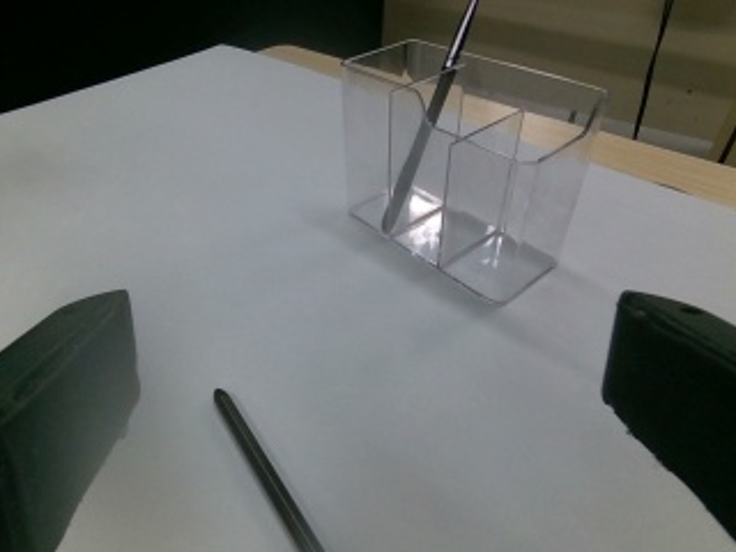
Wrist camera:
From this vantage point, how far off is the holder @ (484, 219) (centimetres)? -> About 24.3 centimetres
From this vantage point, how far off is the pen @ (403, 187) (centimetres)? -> About 27.9 centimetres
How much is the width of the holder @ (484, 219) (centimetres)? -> About 13.0 centimetres
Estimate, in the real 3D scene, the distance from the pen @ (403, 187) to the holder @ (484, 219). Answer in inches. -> About 2.1 inches
